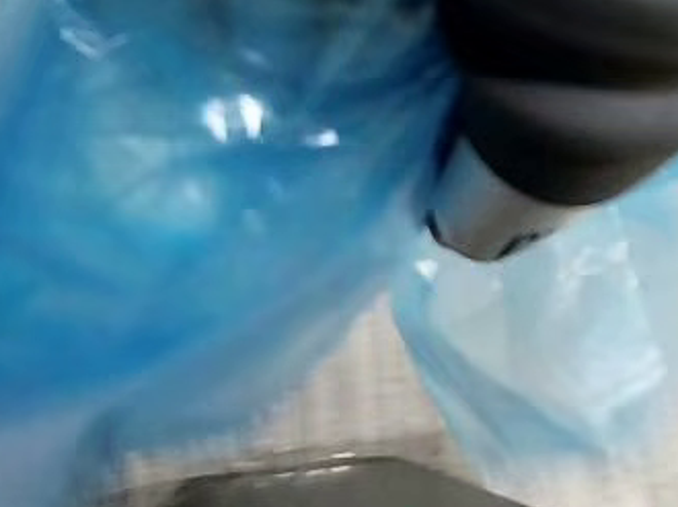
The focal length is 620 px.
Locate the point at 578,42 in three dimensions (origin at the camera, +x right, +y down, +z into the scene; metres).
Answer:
(0.023, -0.021, 0.058)

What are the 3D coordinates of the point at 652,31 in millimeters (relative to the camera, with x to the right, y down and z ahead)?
(29, -20, 55)

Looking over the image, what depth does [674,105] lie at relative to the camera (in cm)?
6.2

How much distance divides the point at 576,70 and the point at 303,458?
541 mm

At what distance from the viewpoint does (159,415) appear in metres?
0.127

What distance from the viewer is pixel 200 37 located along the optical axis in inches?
3.47

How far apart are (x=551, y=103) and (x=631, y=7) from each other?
0.54 inches

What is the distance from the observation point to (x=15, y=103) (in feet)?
0.363

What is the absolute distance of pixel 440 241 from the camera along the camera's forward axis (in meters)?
0.115

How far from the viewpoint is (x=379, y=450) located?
589 mm

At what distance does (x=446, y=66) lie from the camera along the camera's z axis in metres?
0.078

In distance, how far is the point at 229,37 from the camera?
0.086 metres

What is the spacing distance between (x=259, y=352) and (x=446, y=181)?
0.051 meters

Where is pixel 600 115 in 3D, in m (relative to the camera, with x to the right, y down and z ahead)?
(0.028, -0.015, 0.065)

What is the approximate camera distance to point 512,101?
68mm
